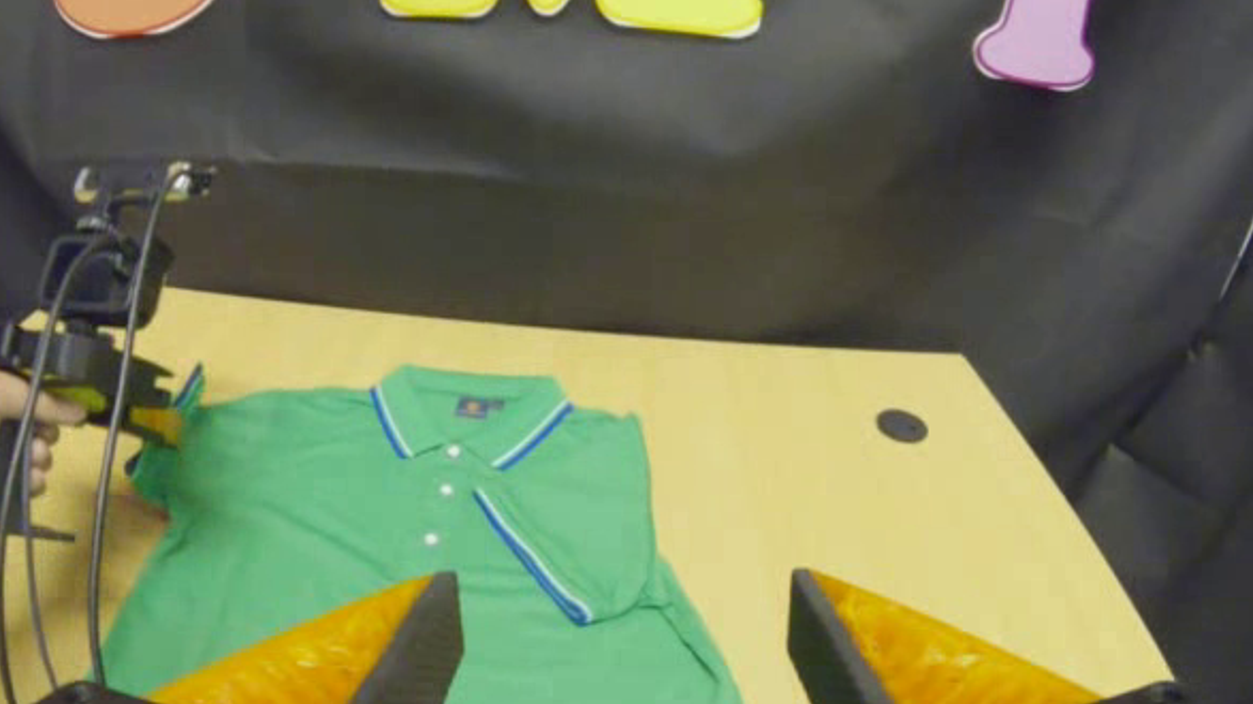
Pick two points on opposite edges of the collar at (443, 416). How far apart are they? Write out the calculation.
Physical span ≈ 16.1 cm
Edges: (377, 411), (558, 425)
Span in the image = √((558 - 377)² + (425 - 411)²) = 182 px
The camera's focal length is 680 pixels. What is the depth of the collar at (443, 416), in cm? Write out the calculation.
Depth = focal length × physical span / span in the image = 680 × 16.1 / 182 = 60.2 cm
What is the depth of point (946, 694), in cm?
8.4
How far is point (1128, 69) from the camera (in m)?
0.564
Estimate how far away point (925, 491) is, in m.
0.540
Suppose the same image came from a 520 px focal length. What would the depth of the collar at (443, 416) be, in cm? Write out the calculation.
Depth = focal length × physical span / span in the image = 520 × 16.1 / 182 = 46.0 cm
